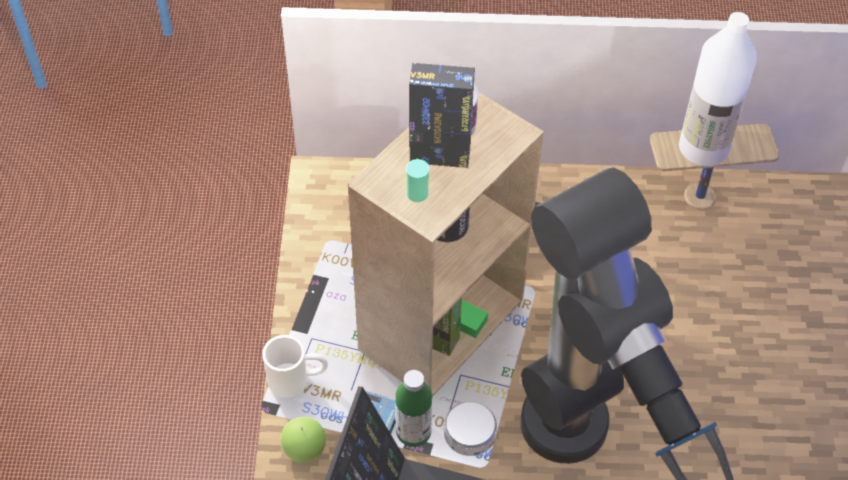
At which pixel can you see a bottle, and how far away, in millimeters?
(718, 93), 2197 millimeters

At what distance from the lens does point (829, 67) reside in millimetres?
2467

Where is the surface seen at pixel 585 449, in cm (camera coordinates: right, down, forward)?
(25.7, 33.3, 215.1)

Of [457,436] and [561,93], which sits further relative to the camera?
[561,93]

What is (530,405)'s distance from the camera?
2.20 metres

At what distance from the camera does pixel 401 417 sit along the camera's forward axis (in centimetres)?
212.3

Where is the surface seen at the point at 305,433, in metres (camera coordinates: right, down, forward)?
(-0.186, 0.304, 2.129)

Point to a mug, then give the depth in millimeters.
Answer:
(288, 366), 2271 millimeters

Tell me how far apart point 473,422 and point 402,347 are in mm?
167

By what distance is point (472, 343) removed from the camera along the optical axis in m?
2.30

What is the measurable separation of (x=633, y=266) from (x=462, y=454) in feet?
1.69

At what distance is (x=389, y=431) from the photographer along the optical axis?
2.10m

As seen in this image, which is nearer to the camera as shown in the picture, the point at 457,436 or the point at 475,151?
the point at 475,151

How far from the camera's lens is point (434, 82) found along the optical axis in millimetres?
1817

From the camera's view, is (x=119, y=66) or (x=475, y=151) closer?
(x=475, y=151)

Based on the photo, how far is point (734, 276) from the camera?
2.39 m

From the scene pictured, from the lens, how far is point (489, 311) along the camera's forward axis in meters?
2.33

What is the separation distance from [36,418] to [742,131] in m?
1.72

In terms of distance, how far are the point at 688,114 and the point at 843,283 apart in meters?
0.42
